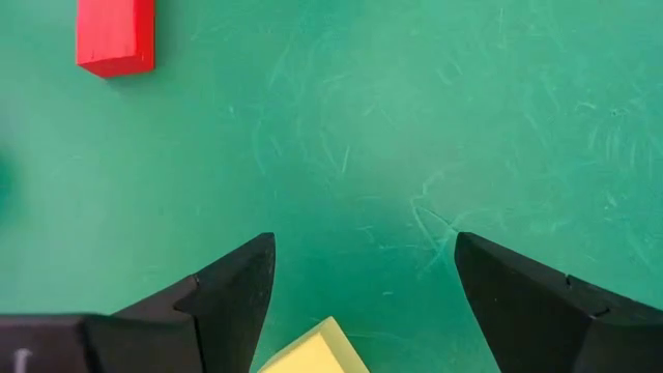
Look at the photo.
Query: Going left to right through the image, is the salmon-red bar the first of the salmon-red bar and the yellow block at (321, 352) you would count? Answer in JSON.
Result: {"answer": "yes"}
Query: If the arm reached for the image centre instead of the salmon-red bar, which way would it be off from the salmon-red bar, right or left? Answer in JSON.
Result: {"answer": "right"}
